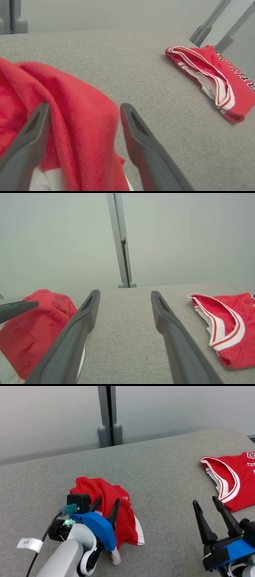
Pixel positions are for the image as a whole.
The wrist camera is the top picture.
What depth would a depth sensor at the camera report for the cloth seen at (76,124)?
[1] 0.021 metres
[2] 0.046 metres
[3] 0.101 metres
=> [3] 0.101 metres
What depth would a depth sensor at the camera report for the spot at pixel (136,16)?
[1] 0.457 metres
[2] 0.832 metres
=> [2] 0.832 metres
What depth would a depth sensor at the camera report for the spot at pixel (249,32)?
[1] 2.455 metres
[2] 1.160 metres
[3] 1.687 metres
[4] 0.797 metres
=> [2] 1.160 metres
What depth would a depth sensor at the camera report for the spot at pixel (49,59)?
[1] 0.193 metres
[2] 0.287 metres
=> [2] 0.287 metres
